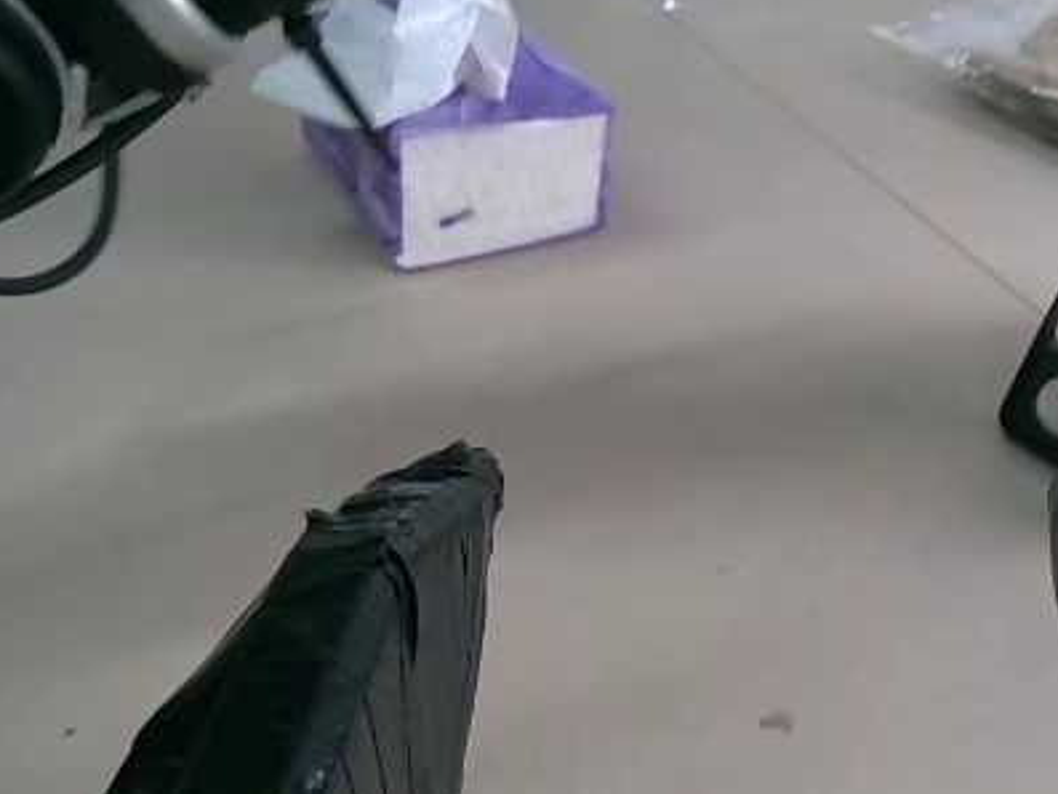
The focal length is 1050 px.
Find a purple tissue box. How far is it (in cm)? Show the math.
Pixel: (489, 177)
Opposite edges: (358, 210), (615, 112)
Apparent size = √((615 − 358)² + (210 − 112)²) = 275 px
Actual size ≈ 10.2 cm
Distance from the camera = focal length × actual size ÷ apparent size = 1050 × 10.2 ÷ 275 = 38.9 cm
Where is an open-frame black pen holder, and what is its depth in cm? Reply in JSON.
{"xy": [1051, 363], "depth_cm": 33.2}
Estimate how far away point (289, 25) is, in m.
0.25
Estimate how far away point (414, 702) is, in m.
0.07
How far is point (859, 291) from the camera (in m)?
0.41
